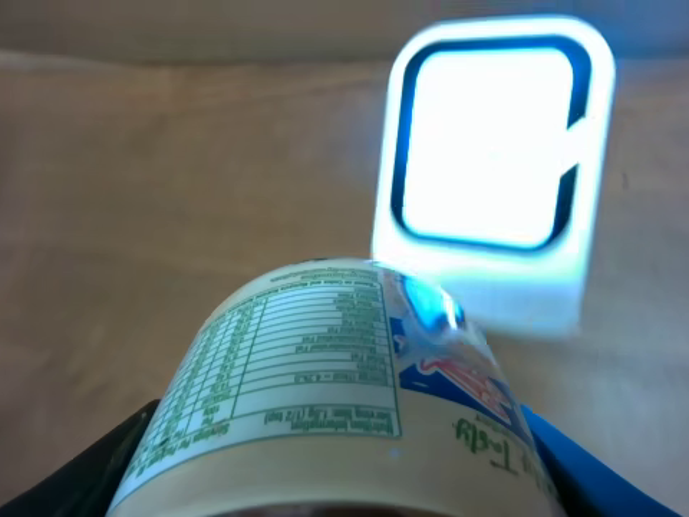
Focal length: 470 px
From the lens, the cream round tub at x=320, y=359 is about 70mm away.
The depth of the white scanner at x=500, y=158 is 178mm.
Going straight from the white scanner at x=500, y=158 to the cream round tub at x=320, y=359 covers 137mm.
A string stretched from pixel x=564, y=164 to pixel x=121, y=285 would measure 299mm.
